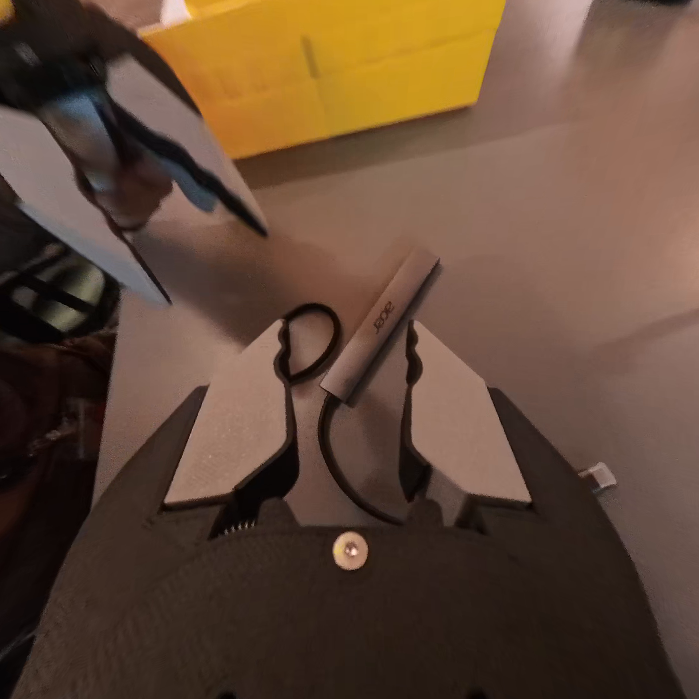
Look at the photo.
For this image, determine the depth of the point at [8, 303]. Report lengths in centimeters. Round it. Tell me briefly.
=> The z-distance from the camera to the point at [8, 303] is 45 cm.
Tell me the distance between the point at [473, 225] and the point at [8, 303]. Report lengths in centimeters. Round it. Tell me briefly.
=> Going straight from the point at [473, 225] to the point at [8, 303] covers 66 cm.
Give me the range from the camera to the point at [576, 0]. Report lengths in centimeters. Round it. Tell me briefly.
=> The point at [576, 0] lies at roughly 29 cm from the camera.
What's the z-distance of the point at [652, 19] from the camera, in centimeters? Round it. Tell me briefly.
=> From the lens, the point at [652, 19] is about 26 cm away.
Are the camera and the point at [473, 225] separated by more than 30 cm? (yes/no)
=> no
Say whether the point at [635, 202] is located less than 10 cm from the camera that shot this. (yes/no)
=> no
